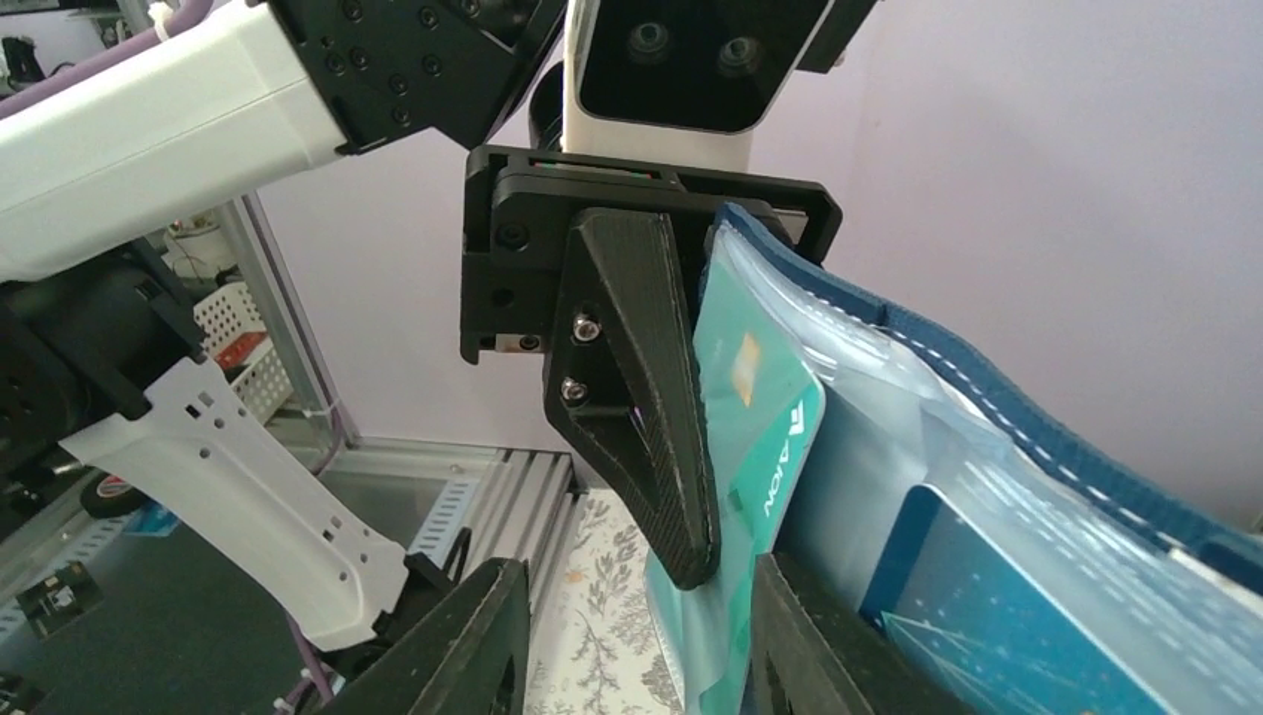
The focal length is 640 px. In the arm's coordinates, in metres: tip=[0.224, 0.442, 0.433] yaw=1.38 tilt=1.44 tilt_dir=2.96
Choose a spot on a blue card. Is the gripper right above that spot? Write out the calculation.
Blue card: pixel (1013, 611)
Going straight down, the gripper lands: below the image
Gap right in the image ≈ 0.036 m
Gap up in the image ≈ -0.024 m, ignoring height (the point only appears above the landing spot because of the viewpoint)
Image right, in the arm's axes = (cos(yaw), sin(yaw)) = (cos(1.38), sin(1.38)) = (0.190, 0.982)
Image up, in the arm's axes = (-sin(yaw), cos(yaw)) = (-0.982, 0.190)
Move = gap right × image right + gap up × image up = 0.036 × (0.190, 0.982) + (-0.024) × (-0.982, 0.190) = (0.030, 0.031) m
New position = tip + move = (0.224, 0.442) + (0.030, 0.031) = (0.254, 0.473) m
Distance to move = √(0.030² + 0.031²) = 0.043 m
Lined up (within 0.02 m)? 0.043 ≥ 0.02, so no
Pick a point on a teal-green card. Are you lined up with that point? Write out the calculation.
Teal-green card: pixel (760, 431)
Going straight down, the gripper lands: below the image
Gap right in the image ≈ 0.019 m
Gap up in the image ≈ 0.020 m
Image right, in the arm's axes = (cos(yaw), sin(yaw)) = (cos(1.38), sin(1.38)) = (0.190, 0.982)
Image up, in the arm's axes = (-sin(yaw), cos(yaw)) = (-0.982, 0.190)
Move = gap right × image right + gap up × image up = 0.019 × (0.190, 0.982) + 0.020 × (-0.982, 0.190) = (-0.016, 0.022) m
New position = tip + move = (0.224, 0.442) + (-0.016, 0.022) = (0.208, 0.464) m
Distance to move = √((-0.016)² + 0.022²) = 0.027 m
Lined up (within 0.02 m)? 0.027 ≥ 0.02, so no
